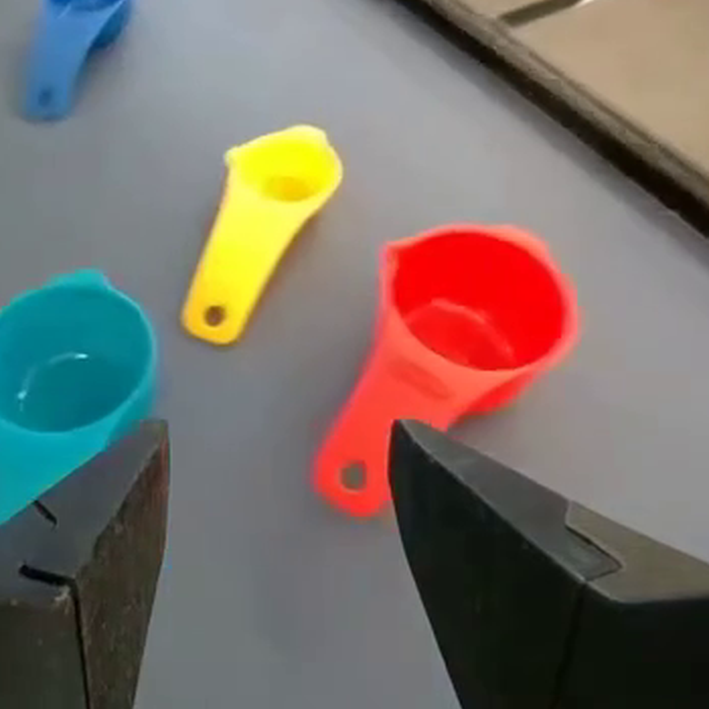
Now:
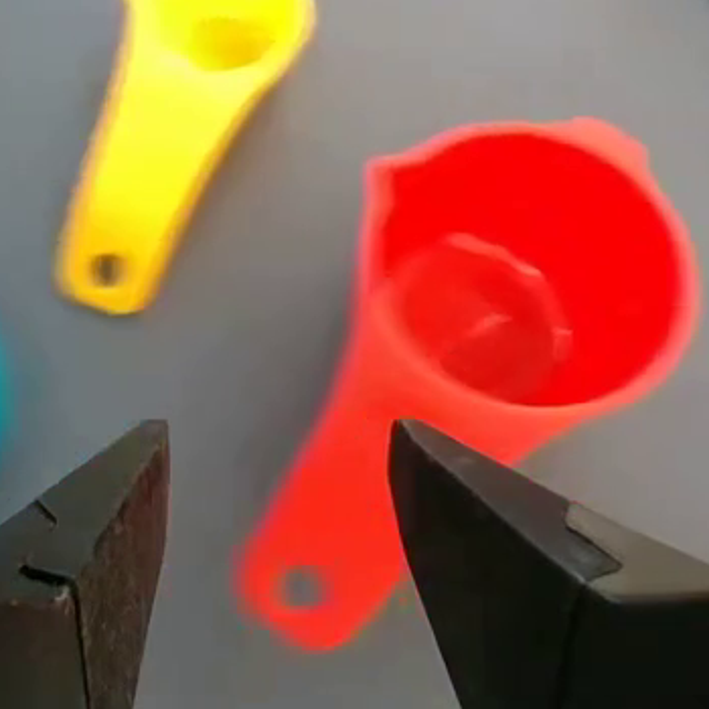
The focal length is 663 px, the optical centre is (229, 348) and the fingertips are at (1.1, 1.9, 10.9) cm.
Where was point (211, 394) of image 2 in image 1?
[283, 394]
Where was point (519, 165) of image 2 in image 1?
[471, 252]
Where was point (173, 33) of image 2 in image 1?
[255, 182]
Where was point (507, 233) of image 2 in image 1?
[468, 297]
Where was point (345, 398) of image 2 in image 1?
[374, 372]
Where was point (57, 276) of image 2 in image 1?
[183, 320]
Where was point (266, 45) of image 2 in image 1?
[313, 190]
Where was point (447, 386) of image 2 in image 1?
[439, 359]
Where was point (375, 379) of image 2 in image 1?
[394, 356]
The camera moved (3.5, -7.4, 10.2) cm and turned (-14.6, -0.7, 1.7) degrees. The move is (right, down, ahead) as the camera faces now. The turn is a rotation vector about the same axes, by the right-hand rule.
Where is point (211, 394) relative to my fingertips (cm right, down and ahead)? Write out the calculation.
Match in image 1: (283, 394)
Lens distortion: small
Corrected for the turn = (283, 394) rotated by (14.6, 0.7, -1.7) degrees = (291, 222)
Disparity in y = 222 − 394 = -172 px
Pixels from centre = 222 − 348 = -126 px
Depth = (focal length × move down − pixels from centre × move ahead) / disparity = (663 × (-7.4) − (-126) × 10.2) / (-172) = (-4906.2 − (-1285.2)) / (-172) = -3621 / (-172) = 21.1 cm
Right of the camera = (x − centre x) × depth / focal length = (211 − 229) × 21.1 / 663 = -0.6 cm
Down from the camera = (y − centre y) × depth / focal length = (394 − 348) × 21.1 / 663 = 1.5 cm
Offset = (right, down, depth) − fingertips = (-0.6, 1.5, 21.1) − (1.1, 1.9, 10.9) = (-1.7, -0.4, 10.2) cm
Between the fingers? no
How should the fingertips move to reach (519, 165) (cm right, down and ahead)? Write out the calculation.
Match in image 1: (471, 252)
Lens distortion: small
Corrected for the turn = (471, 252) rotated by (14.6, 0.7, -1.7) degrees = (493, 60)
Disparity in y = 60 − 165 = -105 px
Pixels from centre = 60 − 348 = -288 px
Depth = (focal length × move down − pixels from centre × move ahead) / disparity = (663 × (-7.4) − (-288) × 10.2) / (-105) = (-4906.2 − (-2937.6)) / (-105) = -1968.6 / (-105) = 18.7 cm
Right of the camera = (x − centre x) × depth / focal length = (519 − 229) × 18.7 / 663 = 8.2 cm
Down from the camera = (y − centre y) × depth / focal length = (165 − 348) × 18.7 / 663 = -5.2 cm
Offset = (right, down, depth) − fingertips = (8.2, -5.2, 18.7) − (1.1, 1.9, 10.9) = (7.1, -7.1, 7.8) cm
Between the fingers? no
